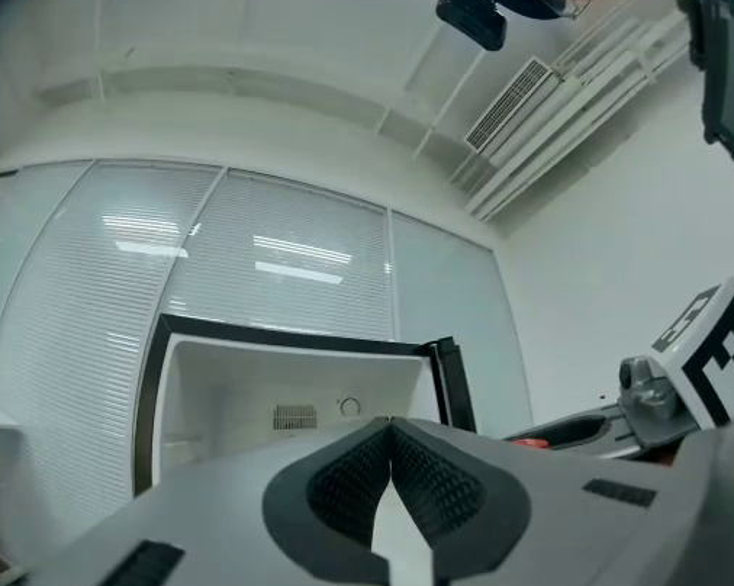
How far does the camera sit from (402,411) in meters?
0.390

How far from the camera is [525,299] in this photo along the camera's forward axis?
163.7 centimetres

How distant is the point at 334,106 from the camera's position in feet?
5.929

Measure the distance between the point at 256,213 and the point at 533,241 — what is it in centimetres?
217.9

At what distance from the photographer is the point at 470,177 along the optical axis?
204.9 cm

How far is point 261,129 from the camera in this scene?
1.423m

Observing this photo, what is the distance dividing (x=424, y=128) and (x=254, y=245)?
79.64 inches

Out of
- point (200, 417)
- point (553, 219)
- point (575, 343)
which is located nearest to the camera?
point (200, 417)

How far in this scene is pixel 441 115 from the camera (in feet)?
4.610

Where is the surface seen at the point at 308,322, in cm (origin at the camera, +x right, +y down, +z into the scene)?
(-26.0, 13.0, 95.3)

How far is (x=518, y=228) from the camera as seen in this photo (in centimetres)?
185.2

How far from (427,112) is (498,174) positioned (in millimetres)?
843

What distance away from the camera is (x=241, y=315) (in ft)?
2.818

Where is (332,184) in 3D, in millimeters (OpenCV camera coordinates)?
(-229, -709, 1371)

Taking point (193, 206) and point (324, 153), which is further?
point (324, 153)

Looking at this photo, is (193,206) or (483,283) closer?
(193,206)

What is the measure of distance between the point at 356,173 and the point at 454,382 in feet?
5.303

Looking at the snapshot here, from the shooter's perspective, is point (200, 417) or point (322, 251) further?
point (322, 251)

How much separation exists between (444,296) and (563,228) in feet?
4.188

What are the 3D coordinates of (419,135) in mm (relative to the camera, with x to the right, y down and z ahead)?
(516, -1643, 1980)

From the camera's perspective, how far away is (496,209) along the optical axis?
1.829 meters

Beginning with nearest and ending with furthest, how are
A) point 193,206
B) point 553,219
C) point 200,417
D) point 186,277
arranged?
point 200,417
point 186,277
point 193,206
point 553,219

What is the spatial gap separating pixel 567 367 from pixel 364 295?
5.055ft
